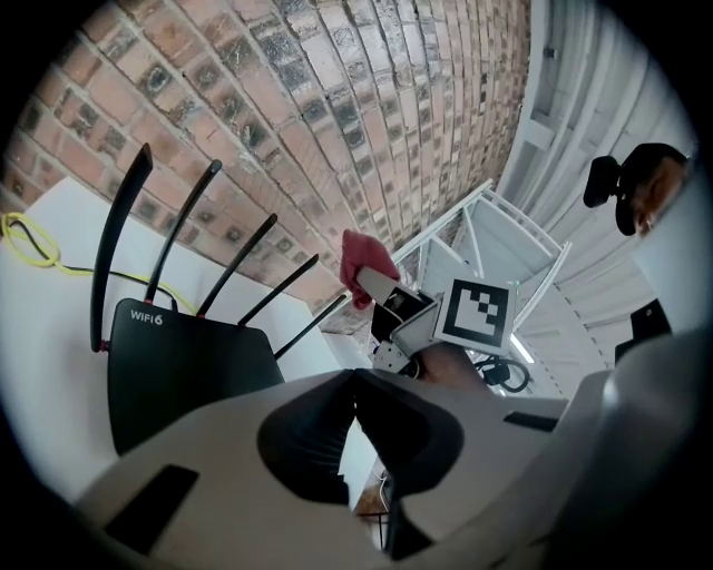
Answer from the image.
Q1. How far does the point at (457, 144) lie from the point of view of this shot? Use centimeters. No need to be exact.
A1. approx. 50cm

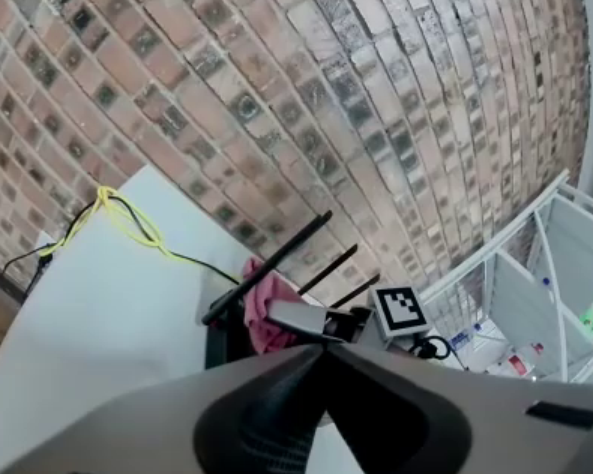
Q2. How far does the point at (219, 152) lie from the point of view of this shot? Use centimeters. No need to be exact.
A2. approx. 43cm

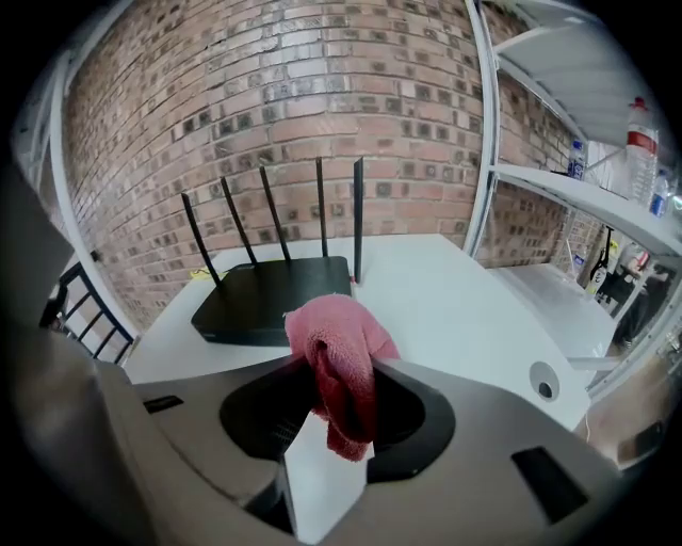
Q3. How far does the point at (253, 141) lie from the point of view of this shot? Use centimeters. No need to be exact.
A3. approx. 36cm

